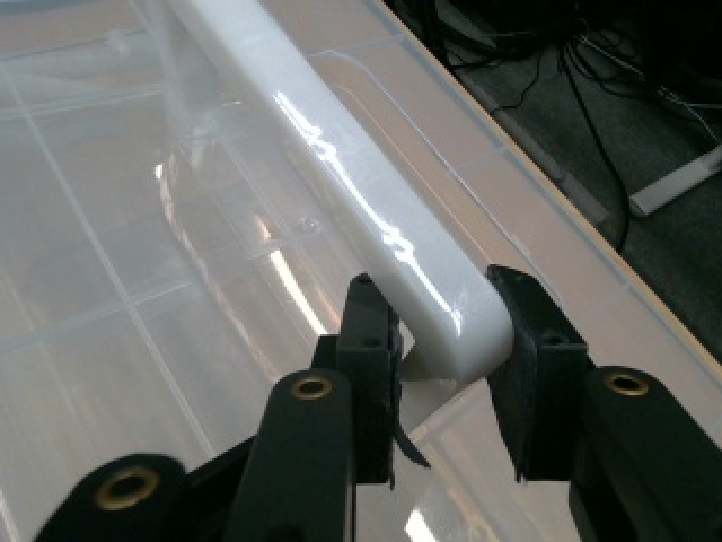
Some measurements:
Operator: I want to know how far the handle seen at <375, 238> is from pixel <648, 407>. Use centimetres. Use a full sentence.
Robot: The distance separating the handle seen at <375, 238> and pixel <648, 407> is roughly 5.2 cm.
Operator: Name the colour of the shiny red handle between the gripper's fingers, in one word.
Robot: White
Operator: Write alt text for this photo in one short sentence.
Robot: A black two-fingered gripper is positioned around a white handle on a clear plastic container.
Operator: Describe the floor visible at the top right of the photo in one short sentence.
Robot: The floor is dark and has black cables lying across it.
